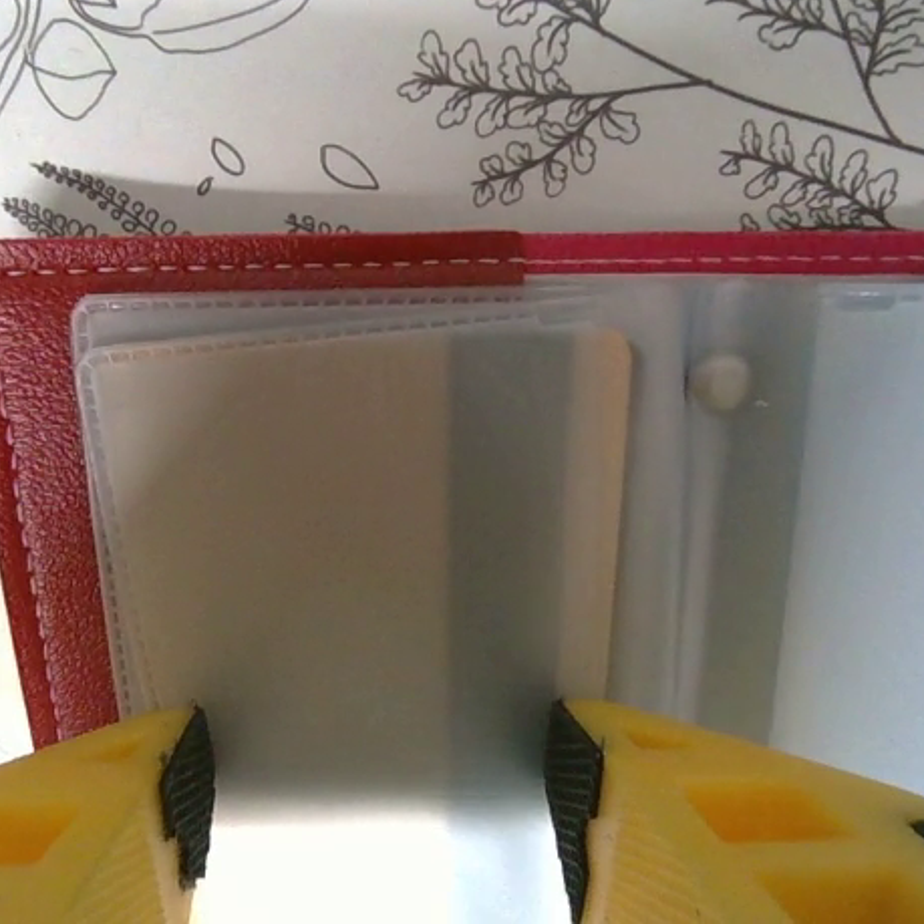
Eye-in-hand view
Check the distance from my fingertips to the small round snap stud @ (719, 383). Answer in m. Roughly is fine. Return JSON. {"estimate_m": 0.06}
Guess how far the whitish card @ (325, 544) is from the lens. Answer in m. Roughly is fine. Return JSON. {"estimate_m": 0.09}
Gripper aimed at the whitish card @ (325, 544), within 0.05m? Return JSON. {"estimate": true}
